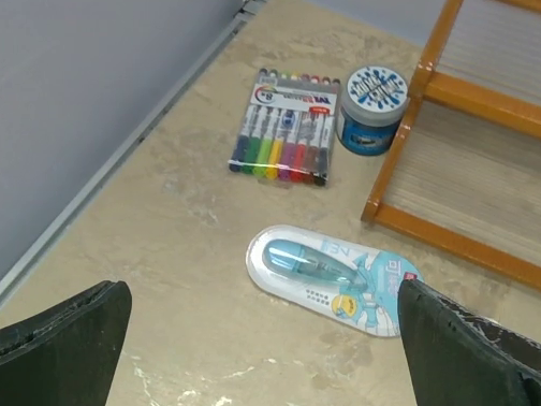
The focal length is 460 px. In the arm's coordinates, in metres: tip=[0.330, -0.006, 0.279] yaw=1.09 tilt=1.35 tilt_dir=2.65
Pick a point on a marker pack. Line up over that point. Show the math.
Marker pack: at (286, 128)
Where the gripper would land: (268, 403)
Error right in the picture ~ 0.014 m
Error up in the picture ~ 0.270 m
Picture right, in the arm's axes = (cos(yaw), sin(yaw)) = (cos(1.09), sin(1.09)) = (0.462, 0.887)
Picture up, in the arm's axes = (-sin(yaw), cos(yaw)) = (-0.887, 0.462)
Move = error right * picture right + error up * picture up = 0.014 * (0.462, 0.887) + 0.270 * (-0.887, 0.462) = (-0.233, 0.137) m
Target = tip + move = (0.330, -0.006) + (-0.233, 0.137) = (0.097, 0.131) m
Length of the move = sqrt((-0.233)**2 + 0.137**2) = 0.270 m
Already lined up (within 0.02 m)? 0.270 >= 0.02, so no
